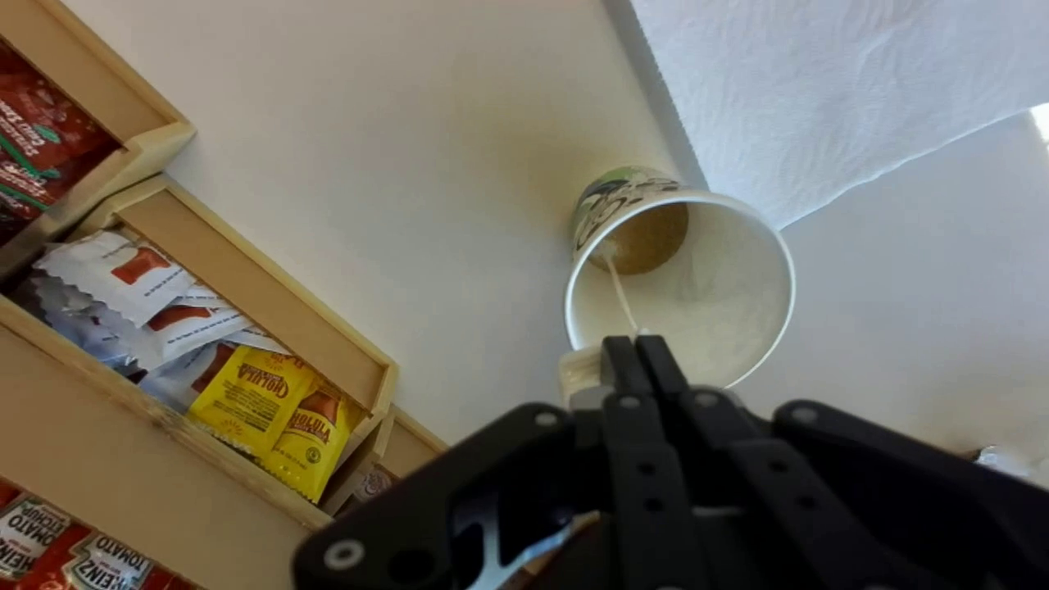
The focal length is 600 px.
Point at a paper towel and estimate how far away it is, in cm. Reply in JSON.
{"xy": [824, 88], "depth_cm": 30.6}
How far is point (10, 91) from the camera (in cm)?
24.2
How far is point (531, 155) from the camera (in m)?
0.321
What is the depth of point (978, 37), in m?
0.297
